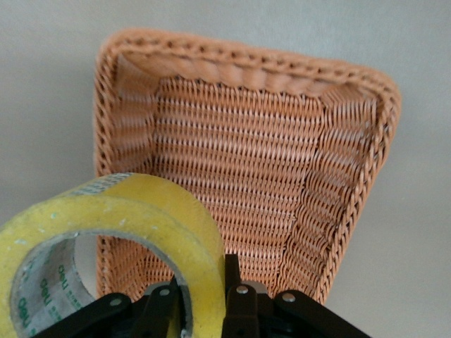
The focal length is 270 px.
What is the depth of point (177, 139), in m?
0.286
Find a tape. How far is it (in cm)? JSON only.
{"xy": [144, 209], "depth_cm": 10.9}
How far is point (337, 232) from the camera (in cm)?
26.4
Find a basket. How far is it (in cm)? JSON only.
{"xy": [277, 137], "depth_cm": 28.3}
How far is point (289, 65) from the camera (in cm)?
21.0
